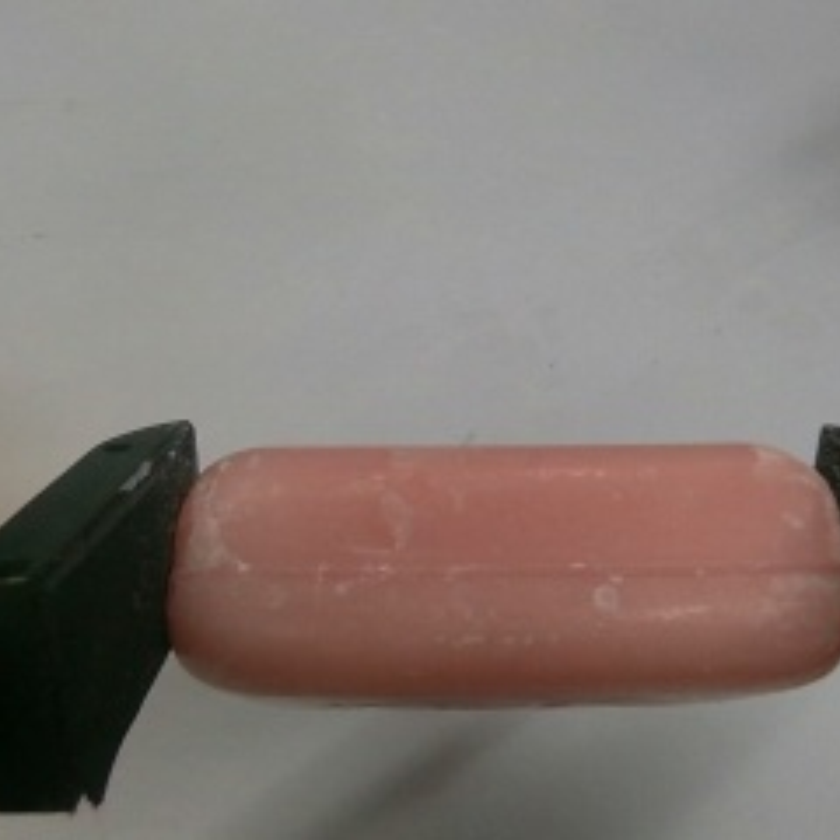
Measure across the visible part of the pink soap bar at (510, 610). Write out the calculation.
Physical size ≈ 2.7 cm
Endpoints: (509, 451), (511, 703)
Apparent size = √((511 − 509)² + (703 − 451)²) = 252 px
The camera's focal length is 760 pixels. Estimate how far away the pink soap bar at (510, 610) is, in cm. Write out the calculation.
Depth = focal length × physical size ÷ apparent size = 760 × 2.7 ÷ 252 = 8.1 cm
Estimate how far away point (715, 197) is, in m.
0.26
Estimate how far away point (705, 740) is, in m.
0.16
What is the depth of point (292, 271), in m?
0.23
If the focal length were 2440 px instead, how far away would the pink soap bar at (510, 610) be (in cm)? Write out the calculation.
Depth = focal length × physical size ÷ apparent size = 2440 × 2.7 ÷ 252 = 26.1 cm
